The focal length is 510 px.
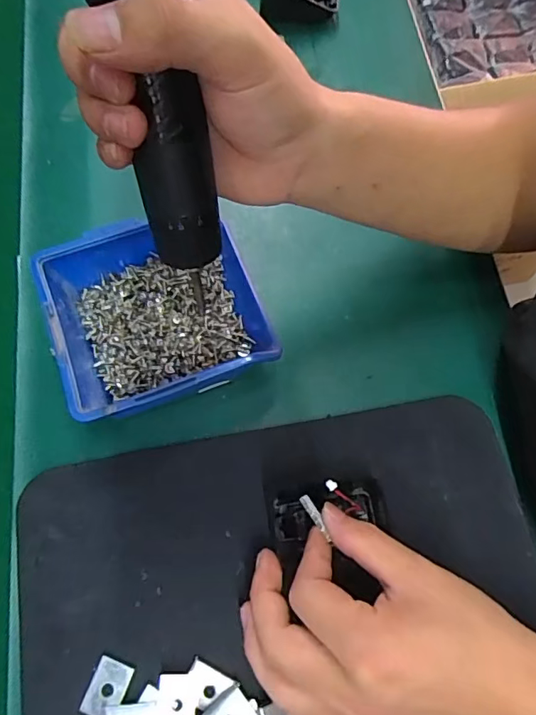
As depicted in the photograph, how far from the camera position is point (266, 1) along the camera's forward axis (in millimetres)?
431

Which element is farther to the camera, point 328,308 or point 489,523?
point 328,308

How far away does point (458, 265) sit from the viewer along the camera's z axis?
37.2 centimetres

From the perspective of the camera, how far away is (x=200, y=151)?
21.7 centimetres

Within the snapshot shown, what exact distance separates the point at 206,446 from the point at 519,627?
0.19 m

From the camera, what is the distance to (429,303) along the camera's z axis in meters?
0.36

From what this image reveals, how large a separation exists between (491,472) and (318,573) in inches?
5.51

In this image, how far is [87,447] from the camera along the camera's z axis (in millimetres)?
322

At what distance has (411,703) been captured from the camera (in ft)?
0.68

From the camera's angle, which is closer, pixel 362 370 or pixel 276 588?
pixel 276 588

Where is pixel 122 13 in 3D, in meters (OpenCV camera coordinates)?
(-0.046, -0.109, 0.160)

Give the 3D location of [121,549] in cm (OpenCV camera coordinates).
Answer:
(-8.7, 11.3, 29.9)

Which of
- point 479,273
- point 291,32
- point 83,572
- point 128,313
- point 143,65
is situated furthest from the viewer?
point 291,32

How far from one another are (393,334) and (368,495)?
11.5 cm

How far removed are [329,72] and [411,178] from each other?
24.3cm

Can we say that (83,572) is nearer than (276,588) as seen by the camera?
No

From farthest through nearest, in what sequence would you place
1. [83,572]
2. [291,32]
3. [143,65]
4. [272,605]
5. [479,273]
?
[291,32]
[479,273]
[83,572]
[272,605]
[143,65]

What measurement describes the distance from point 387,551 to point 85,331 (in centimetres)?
22.3

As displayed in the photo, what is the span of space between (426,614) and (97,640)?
0.596 ft

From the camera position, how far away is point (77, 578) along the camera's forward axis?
0.962 feet

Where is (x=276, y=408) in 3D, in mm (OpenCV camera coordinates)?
(5, 34, 338)

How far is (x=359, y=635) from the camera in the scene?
0.21 metres

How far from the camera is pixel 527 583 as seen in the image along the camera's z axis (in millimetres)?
298
